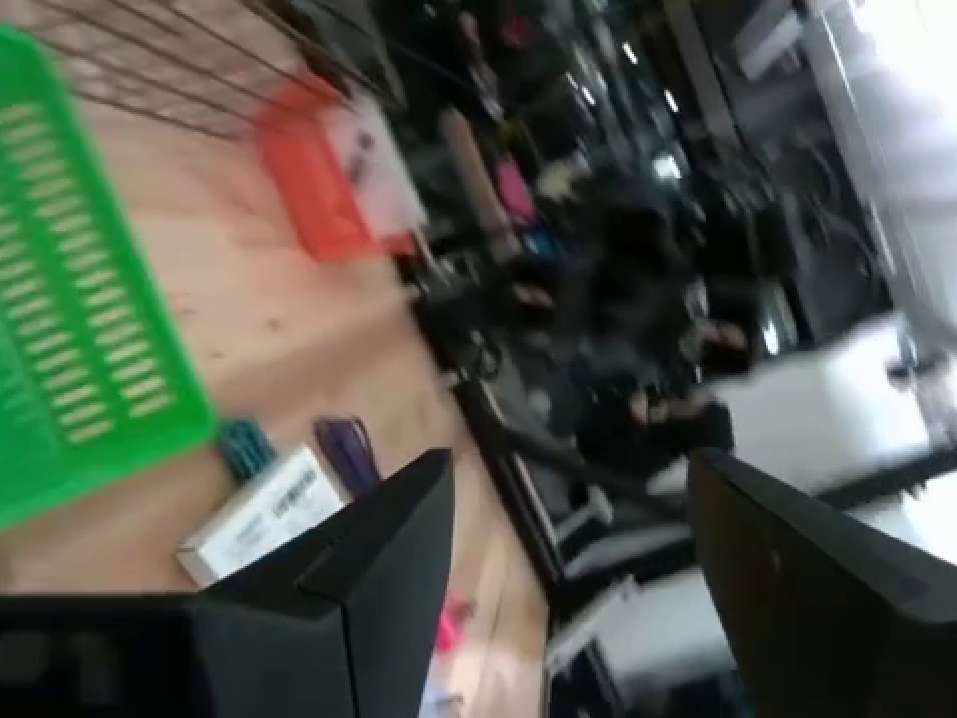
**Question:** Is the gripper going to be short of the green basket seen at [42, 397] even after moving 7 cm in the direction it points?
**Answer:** yes

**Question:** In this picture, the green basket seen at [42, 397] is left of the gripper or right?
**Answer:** Left, judging by the image.

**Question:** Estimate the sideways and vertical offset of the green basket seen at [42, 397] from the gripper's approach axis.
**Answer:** Shift 18.2 cm to the left and 3.4 cm down.

